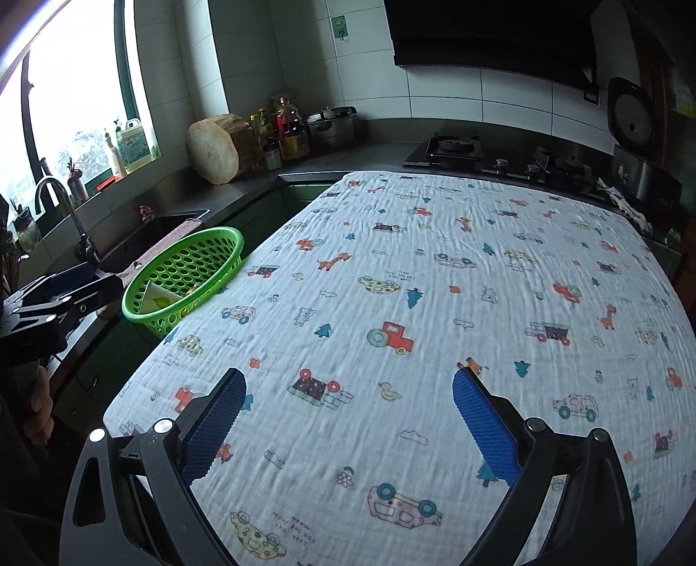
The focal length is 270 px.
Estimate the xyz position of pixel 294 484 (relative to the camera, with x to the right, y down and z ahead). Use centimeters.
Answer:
(-3.9, 13.9, 16.0)

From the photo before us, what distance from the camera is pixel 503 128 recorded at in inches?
32.84

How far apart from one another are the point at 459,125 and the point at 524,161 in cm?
33.9

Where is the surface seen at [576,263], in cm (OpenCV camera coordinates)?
(34.0, -4.9, 28.6)

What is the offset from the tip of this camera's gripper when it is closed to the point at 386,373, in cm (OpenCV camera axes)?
(3.3, 3.0, 9.7)

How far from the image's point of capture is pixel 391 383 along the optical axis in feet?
0.715

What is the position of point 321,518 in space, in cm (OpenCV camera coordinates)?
(-1.8, 15.4, 13.9)

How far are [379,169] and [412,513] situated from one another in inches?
32.13

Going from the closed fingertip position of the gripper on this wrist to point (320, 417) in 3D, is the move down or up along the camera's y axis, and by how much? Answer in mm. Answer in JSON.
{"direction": "down", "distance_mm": 62}

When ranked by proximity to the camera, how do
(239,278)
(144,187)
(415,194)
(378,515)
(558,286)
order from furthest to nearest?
1. (144,187)
2. (415,194)
3. (239,278)
4. (558,286)
5. (378,515)

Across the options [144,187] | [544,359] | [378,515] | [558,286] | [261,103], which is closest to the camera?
[378,515]

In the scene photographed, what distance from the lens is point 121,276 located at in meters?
0.495

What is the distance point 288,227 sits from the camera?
0.475 metres

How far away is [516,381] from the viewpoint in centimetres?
19.2

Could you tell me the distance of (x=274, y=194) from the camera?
34.93 inches

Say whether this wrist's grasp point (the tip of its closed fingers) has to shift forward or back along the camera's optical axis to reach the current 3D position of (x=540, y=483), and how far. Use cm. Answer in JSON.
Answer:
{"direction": "back", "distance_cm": 8.9}

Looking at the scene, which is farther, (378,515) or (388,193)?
(388,193)

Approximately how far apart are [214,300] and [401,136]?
112.4cm

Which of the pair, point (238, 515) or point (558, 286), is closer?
point (238, 515)

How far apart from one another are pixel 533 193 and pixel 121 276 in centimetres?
102.5

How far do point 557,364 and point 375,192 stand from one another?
483 millimetres

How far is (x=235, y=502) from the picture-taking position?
5.85 inches

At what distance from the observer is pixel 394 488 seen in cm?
15.1

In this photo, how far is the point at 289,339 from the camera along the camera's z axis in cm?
27.2

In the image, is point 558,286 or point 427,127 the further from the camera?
point 427,127

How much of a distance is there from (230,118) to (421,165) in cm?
70.7

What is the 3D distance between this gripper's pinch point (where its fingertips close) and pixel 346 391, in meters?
0.100
